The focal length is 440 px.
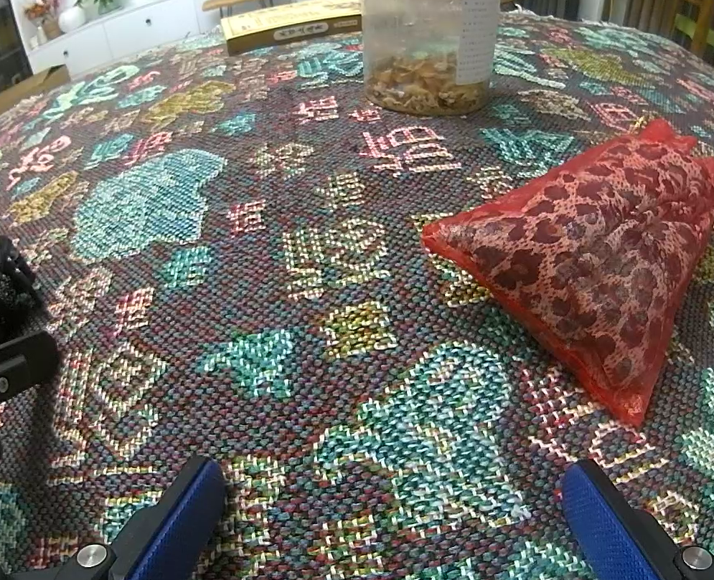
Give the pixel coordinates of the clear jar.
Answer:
(430,21)

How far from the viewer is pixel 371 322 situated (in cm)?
14.4

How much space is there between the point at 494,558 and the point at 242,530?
65mm

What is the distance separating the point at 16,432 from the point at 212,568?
9.8 centimetres

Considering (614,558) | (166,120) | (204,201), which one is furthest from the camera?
(166,120)

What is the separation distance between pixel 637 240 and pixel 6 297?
23.9cm

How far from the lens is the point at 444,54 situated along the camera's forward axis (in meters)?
0.23

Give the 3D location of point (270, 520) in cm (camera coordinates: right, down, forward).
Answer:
(-2.4, 5.9, 10.3)

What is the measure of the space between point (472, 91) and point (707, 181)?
0.516 feet

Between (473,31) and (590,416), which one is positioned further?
(473,31)

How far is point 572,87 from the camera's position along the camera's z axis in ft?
0.95

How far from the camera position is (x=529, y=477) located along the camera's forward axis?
105mm

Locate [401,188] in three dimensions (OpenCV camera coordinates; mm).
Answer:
(19, -46, 196)

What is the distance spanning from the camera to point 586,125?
24.3 cm

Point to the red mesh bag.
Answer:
(595,254)

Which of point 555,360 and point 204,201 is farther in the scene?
point 204,201

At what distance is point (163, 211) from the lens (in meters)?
0.20

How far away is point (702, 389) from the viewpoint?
0.11 metres

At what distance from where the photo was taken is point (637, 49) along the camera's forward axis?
1.347 feet
